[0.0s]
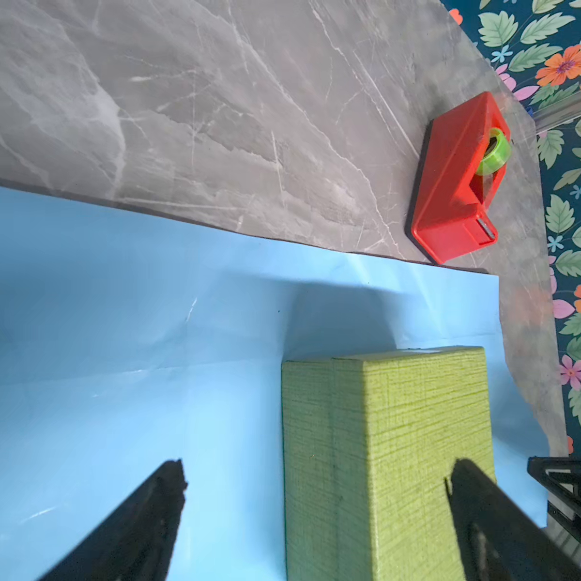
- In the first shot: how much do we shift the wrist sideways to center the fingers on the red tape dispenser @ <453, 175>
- right 13.0 cm
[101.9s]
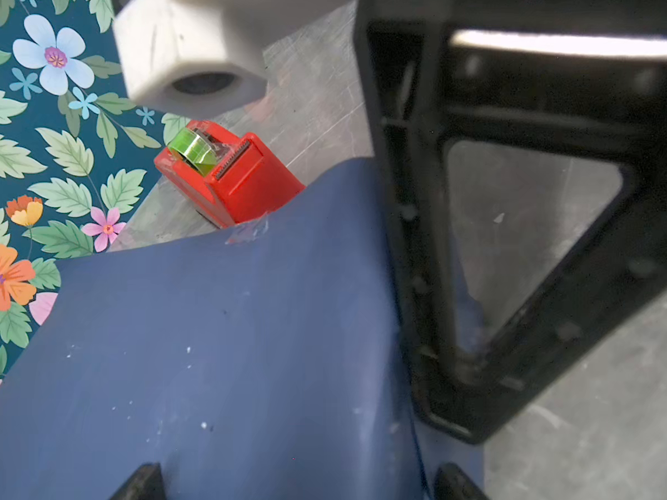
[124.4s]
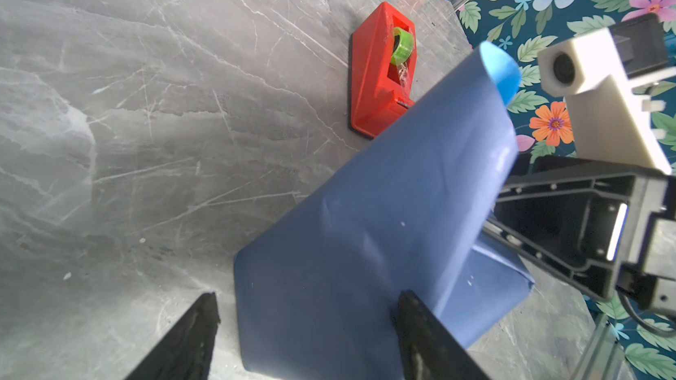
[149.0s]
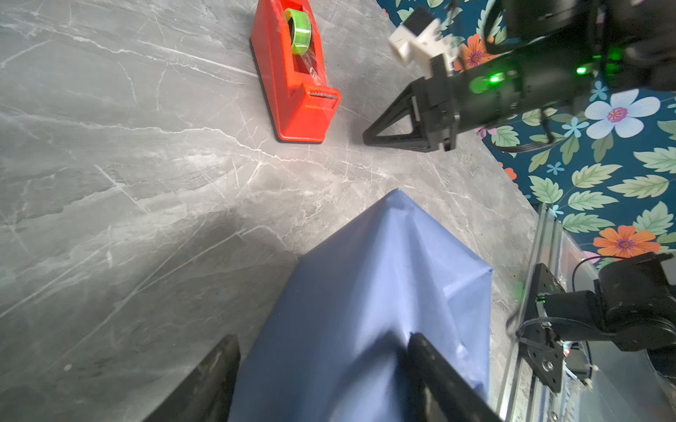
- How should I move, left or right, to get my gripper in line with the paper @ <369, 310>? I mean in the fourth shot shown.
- right
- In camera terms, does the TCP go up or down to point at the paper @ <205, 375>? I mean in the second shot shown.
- up
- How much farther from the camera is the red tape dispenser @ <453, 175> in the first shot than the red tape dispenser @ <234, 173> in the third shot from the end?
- 6.7 cm
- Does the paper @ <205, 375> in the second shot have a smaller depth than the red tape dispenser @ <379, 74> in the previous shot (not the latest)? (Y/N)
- Y
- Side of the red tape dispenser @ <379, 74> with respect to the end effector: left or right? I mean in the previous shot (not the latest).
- right
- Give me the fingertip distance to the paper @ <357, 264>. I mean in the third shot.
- about 2.3 cm
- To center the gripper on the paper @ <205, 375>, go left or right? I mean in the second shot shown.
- left
